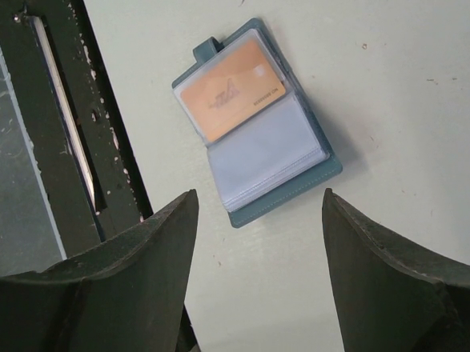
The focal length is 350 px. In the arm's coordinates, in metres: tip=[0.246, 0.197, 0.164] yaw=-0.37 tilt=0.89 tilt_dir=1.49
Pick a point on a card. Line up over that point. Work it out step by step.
Card: at (239, 87)
Spot straight below the gripper: (313, 174)
Error right in the image ≈ -0.069 m
Error up in the image ≈ 0.073 m
Image right, in the arm's axes = (cos(yaw), sin(yaw)) = (cos(-0.37), sin(-0.37)) = (0.932, -0.362)
Image up, in the arm's axes = (-sin(yaw), cos(yaw)) = (0.362, 0.932)
Move = error right · image right + error up · image up = -0.069 · (0.932, -0.362) + 0.073 · (0.362, 0.932) = (-0.038, 0.093) m
Target = tip + move = (0.246, 0.197) + (-0.038, 0.093) = (0.208, 0.290) m
Distance to move = √((-0.038)² + 0.093²) = 0.100 m
Lined up already (within 0.02 m)? 0.100 ≥ 0.02, so no
